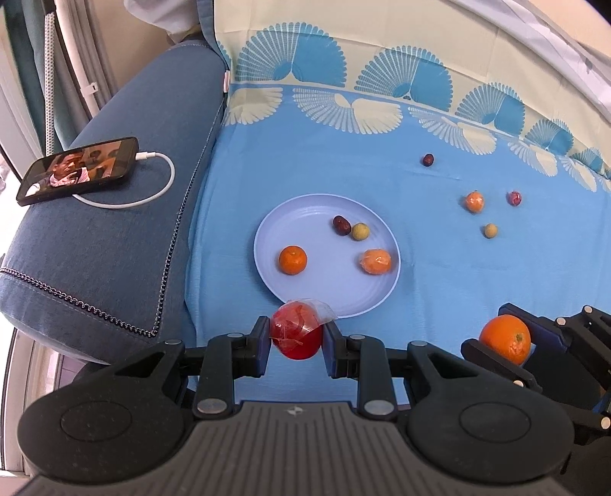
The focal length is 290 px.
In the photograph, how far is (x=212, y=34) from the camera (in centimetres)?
48.6

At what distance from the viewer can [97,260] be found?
0.708 feet

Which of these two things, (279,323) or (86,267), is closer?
(279,323)

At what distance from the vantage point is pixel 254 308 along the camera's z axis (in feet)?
1.116

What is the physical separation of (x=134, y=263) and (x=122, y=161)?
0.109 meters

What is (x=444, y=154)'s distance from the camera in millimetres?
548

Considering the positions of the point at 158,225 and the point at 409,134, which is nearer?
the point at 158,225

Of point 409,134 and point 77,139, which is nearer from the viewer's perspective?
point 77,139

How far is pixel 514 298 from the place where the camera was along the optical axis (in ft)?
1.201

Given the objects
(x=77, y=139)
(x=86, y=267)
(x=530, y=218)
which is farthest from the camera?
(x=530, y=218)

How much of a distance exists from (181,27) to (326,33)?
13.90 inches

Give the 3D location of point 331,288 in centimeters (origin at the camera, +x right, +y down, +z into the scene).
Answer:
(4.3, 4.4, 36.2)

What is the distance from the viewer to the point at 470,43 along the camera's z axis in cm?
46.9

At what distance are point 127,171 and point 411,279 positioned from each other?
0.377 m

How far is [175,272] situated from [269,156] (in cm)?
29.0

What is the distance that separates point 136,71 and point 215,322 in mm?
912

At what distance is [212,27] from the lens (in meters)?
0.476

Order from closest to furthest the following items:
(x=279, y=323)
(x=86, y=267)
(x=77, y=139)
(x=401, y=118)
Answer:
(x=279, y=323) → (x=86, y=267) → (x=77, y=139) → (x=401, y=118)

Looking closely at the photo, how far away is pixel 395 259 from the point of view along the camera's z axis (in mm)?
371

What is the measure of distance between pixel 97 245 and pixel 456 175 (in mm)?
618

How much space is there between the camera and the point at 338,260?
0.385m

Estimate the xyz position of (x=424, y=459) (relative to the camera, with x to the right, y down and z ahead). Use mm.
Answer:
(25, 41, 41)

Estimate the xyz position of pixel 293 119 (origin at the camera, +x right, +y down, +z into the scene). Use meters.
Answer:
(-0.011, -0.298, 0.576)
